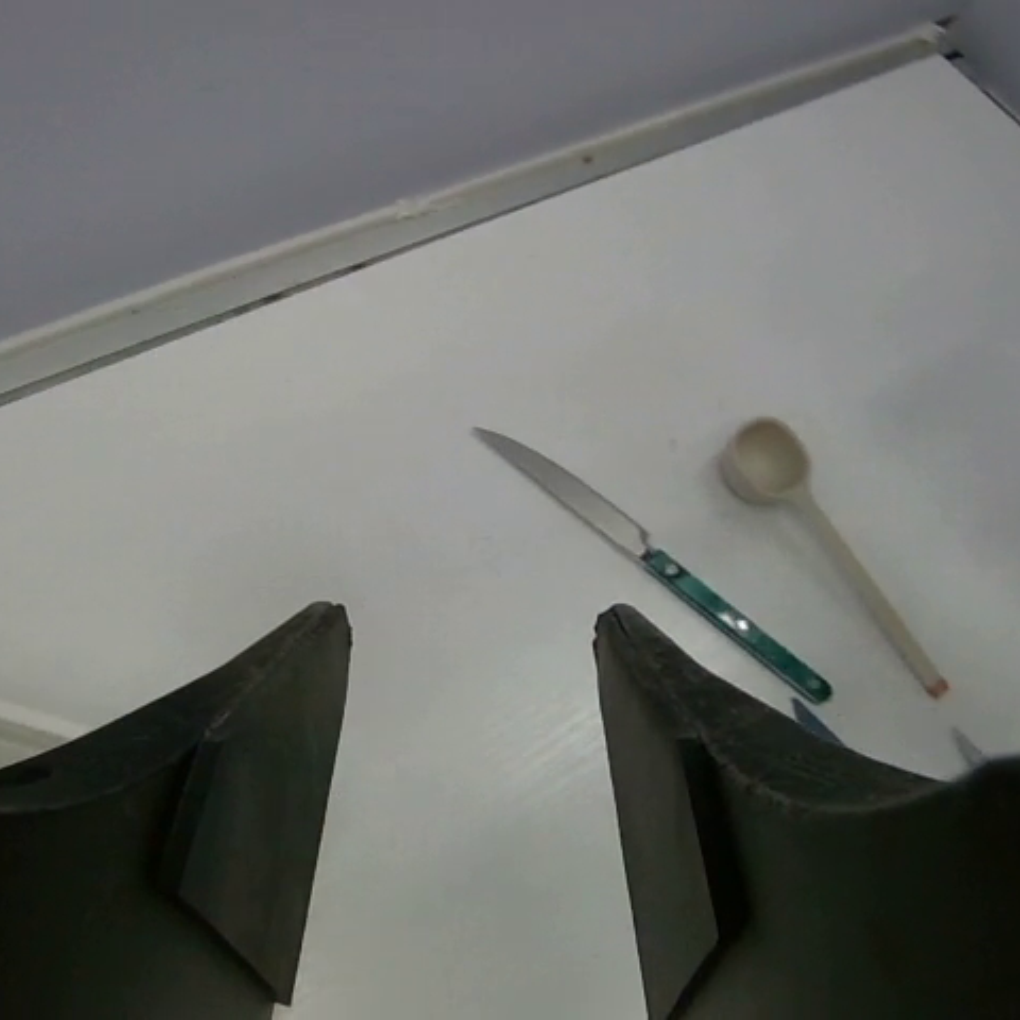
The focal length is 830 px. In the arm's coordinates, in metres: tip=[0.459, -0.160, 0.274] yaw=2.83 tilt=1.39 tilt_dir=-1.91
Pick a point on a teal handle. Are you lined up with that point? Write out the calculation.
Teal handle: at (664, 568)
Spot straight below the gripper: (416, 830)
Error right in the image ≈ 0.125 m
Error up in the image ≈ 0.132 m
Image right, in the arm's axes = (cos(yaw), sin(yaw)) = (cos(2.83), sin(2.83)) = (-0.952, 0.307)
Image up, in the arm's axes = (-sin(yaw), cos(yaw)) = (-0.307, -0.952)
Move = error right × image right + error up × image up = 0.125 × (-0.952, 0.307) + 0.132 × (-0.307, -0.952) = (-0.160, -0.087) m
Goal = tip + move = (0.459, -0.160) + (-0.160, -0.087) = (0.299, -0.247) m
Length of the move = √((-0.160)² + (-0.087)²) = 0.182 m
Lined up (within 0.02 m)? 0.182 ≥ 0.02, so no
